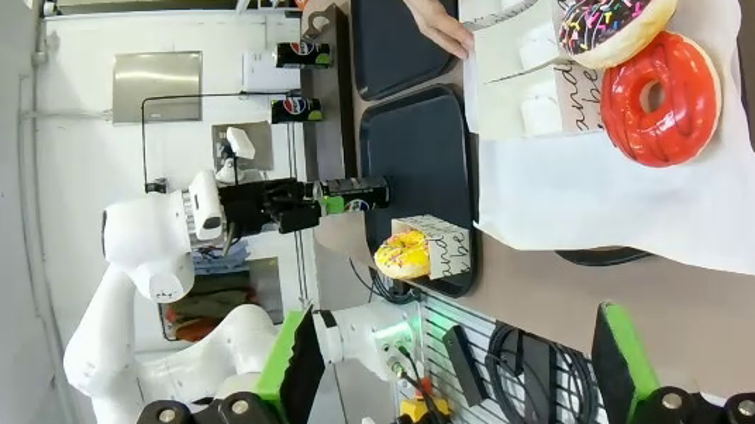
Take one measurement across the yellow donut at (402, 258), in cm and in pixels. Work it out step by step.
Physical size ≈ 5.3 cm
Opposite edges: (397, 234), (406, 278)
Apparent size = √((406 − 397)² + (278 − 234)²) = 45 px
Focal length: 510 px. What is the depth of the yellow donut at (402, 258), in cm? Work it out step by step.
Distance from the camera = focal length × physical size / apparent size = 510 × 5.3 / 45 = 60.1 cm
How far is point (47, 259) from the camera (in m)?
2.852
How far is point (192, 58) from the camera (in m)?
3.208
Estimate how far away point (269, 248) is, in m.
3.521
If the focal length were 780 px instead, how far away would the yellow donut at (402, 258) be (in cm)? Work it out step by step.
Distance from the camera = focal length × physical size / apparent size = 780 × 5.3 / 45 = 91.9 cm
